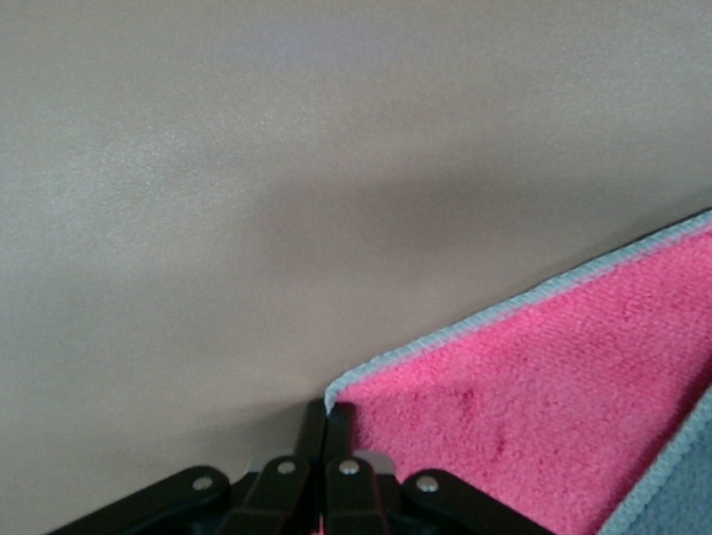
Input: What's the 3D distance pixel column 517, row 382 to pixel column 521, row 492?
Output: About 3.9 cm
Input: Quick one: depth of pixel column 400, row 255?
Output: About 14.9 cm
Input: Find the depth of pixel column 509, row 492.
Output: About 16.1 cm
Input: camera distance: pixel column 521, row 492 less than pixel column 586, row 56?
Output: No
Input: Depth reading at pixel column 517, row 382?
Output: About 15.5 cm
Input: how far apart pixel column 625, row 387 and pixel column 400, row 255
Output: About 8.7 cm
